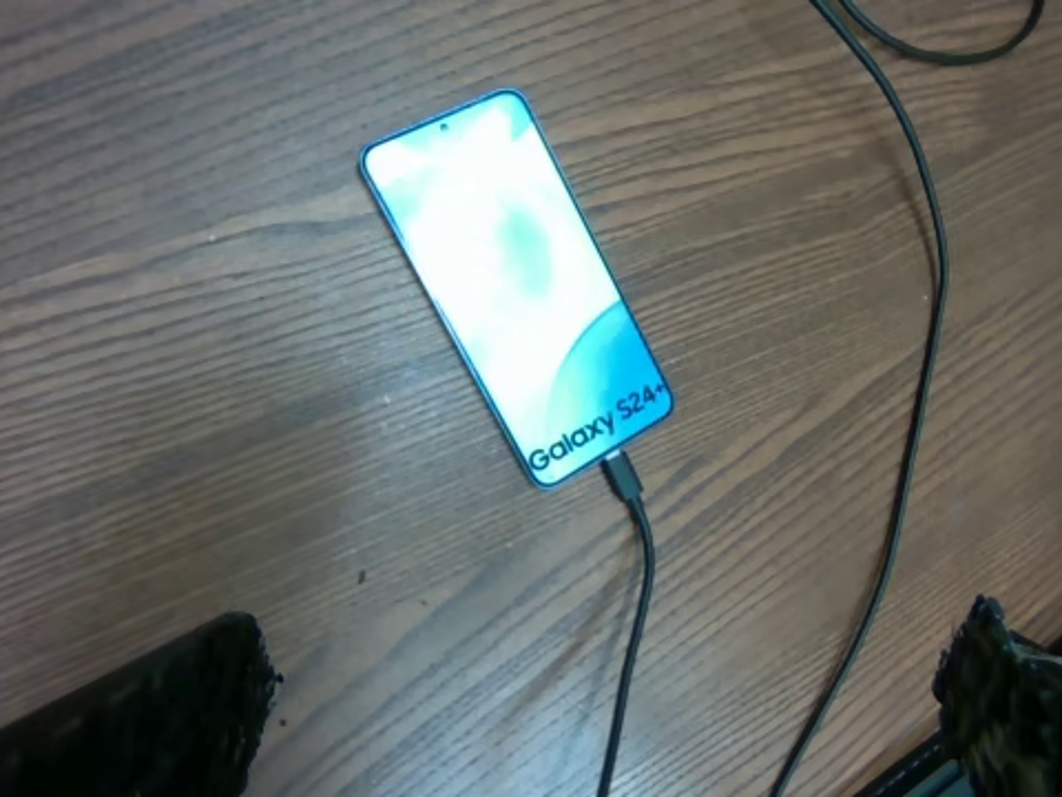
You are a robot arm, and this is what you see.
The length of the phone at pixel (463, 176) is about 6.2 in.
